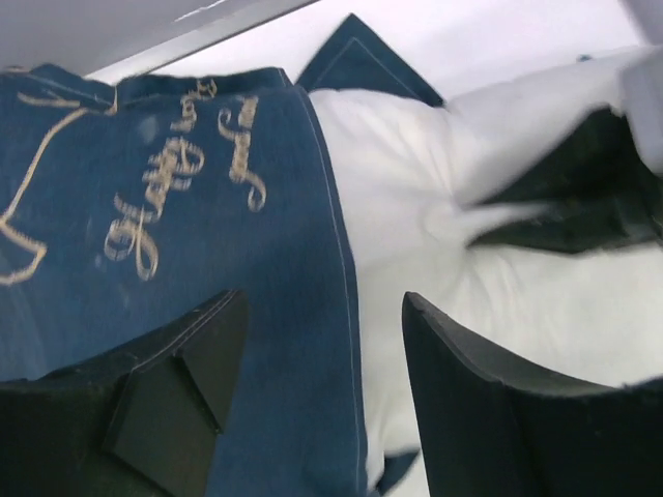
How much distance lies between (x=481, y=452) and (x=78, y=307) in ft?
0.756

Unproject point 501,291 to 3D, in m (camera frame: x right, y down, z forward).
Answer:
(0.118, 0.028, 0.288)

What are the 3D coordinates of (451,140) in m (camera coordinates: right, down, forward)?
(0.084, -0.082, 0.294)

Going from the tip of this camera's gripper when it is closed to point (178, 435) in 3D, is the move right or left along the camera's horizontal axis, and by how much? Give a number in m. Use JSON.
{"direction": "left", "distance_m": 0.030}

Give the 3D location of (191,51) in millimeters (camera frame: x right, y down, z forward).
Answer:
(-149, -207, 413)

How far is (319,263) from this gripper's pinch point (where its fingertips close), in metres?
0.087

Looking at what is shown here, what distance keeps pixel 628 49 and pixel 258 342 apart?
59.7cm

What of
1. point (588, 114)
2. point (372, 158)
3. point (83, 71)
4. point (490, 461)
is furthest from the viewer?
point (83, 71)

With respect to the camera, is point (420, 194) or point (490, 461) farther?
point (420, 194)

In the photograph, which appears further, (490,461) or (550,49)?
(550,49)

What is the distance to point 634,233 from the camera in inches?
7.38

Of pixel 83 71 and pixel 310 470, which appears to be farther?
pixel 83 71

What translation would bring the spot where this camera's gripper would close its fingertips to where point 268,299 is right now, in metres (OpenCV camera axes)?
(-0.033, 0.011, 0.081)

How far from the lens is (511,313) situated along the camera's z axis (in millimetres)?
289

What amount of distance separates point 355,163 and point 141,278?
0.147 meters

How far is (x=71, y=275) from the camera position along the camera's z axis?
0.225 metres

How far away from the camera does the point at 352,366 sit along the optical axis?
0.233 meters

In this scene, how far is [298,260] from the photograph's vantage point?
9.24 inches

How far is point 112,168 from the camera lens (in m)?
0.244

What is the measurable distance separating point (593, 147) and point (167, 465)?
0.219 meters

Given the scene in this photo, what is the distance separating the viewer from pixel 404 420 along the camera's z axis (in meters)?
0.265

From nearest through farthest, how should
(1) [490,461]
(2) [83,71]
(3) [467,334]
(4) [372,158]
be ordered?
1. (1) [490,461]
2. (3) [467,334]
3. (4) [372,158]
4. (2) [83,71]

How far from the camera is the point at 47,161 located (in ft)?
0.795

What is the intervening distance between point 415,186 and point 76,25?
0.328 m

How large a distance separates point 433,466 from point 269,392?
0.144 meters

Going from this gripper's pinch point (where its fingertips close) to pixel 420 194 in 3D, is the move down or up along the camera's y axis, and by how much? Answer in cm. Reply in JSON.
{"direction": "up", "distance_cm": 5.6}

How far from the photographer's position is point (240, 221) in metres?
0.235
